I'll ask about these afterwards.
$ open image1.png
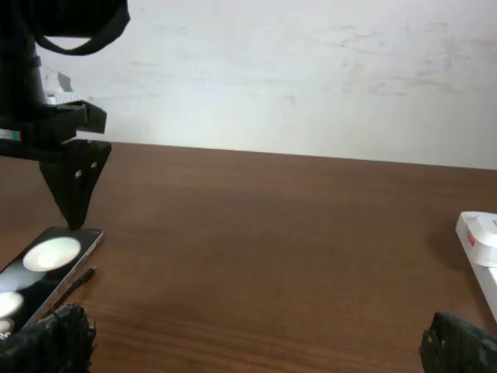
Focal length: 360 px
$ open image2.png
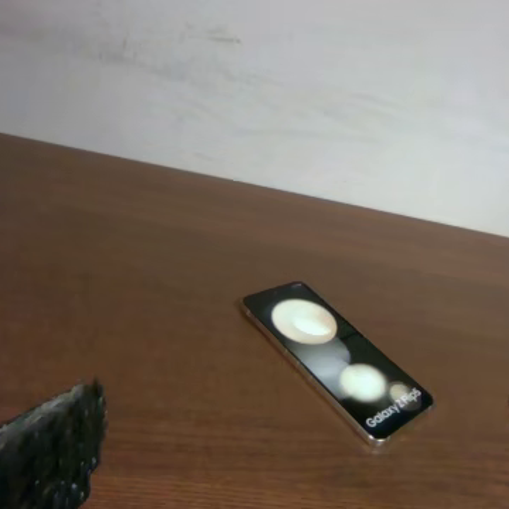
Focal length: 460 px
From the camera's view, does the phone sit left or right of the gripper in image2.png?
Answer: right
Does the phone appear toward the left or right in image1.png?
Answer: left
